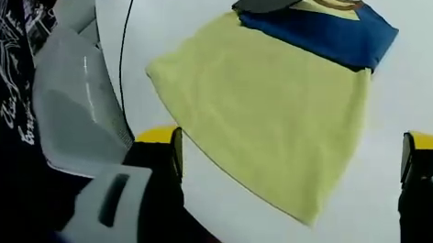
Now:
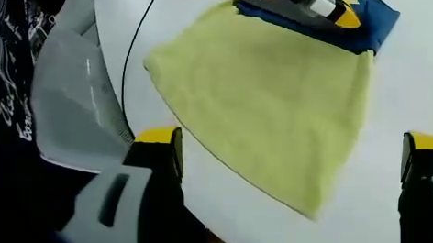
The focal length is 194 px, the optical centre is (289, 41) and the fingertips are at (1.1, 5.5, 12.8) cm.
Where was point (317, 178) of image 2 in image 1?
[315, 188]
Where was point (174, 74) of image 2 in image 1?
[177, 83]
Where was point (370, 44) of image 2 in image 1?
[368, 62]
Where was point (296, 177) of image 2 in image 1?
[295, 186]
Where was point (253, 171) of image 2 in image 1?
[253, 180]
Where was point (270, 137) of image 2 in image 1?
[270, 147]
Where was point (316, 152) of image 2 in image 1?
[314, 164]
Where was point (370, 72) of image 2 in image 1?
[367, 90]
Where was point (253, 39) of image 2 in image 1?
[254, 51]
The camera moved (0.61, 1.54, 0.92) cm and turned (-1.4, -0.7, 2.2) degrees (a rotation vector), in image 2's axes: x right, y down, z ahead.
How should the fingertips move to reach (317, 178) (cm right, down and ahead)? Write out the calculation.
Same point in image 1: (315, 188)
Lens distortion: too large to triangulate
Estimated depth: about 16.1 cm
Right of the camera: about 2.9 cm
Down from the camera: about 14.0 cm
Offset = (right, down, depth) - fingertips = (2.9, 14.0, 16.1) - (1.1, 5.5, 12.8) = (1.8, 8.5, 3.3) cm
Would closing now pinch that exact spot? no
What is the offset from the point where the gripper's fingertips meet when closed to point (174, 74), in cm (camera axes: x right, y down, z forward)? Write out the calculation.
Same point in image 1: (177, 83)
Lens distortion: too large to triangulate
Estimated depth: about 27.0 cm
Right of the camera: about -18.6 cm
Down from the camera: about 5.3 cm
Offset = (right, down, depth) - fingertips = (-18.6, 5.3, 27.0) - (1.1, 5.5, 12.8) = (-19.7, -0.2, 14.2) cm
Would closing now pinch that exact spot? no
